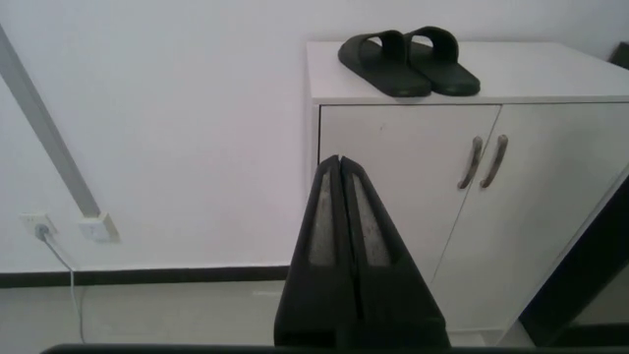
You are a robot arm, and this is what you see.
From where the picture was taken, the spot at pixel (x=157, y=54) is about 591mm away.
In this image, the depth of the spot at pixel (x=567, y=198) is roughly 511mm.
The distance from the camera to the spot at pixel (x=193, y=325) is 879mm.
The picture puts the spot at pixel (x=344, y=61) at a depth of 463mm.
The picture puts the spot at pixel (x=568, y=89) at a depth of 425mm.
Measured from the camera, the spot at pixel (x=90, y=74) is 602mm away.
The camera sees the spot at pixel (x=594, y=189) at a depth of 503mm.
